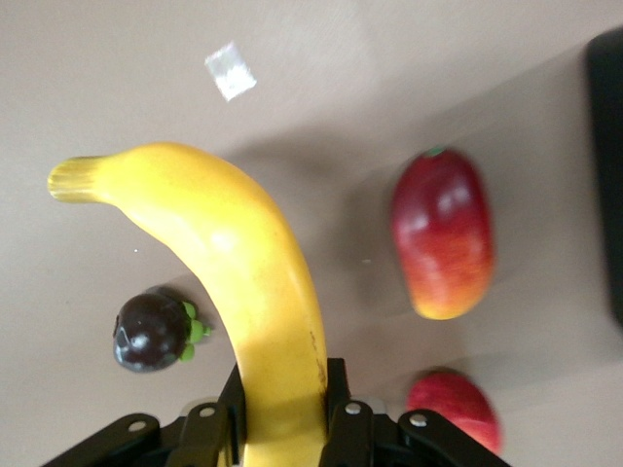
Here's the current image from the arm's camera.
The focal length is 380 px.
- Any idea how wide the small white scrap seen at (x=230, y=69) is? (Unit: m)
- roughly 0.025 m
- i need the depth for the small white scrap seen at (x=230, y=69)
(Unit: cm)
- roughly 25.1 cm
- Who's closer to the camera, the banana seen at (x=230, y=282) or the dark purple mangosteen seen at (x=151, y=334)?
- the banana
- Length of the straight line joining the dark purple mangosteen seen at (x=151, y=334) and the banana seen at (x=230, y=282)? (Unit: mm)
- roughly 196 mm
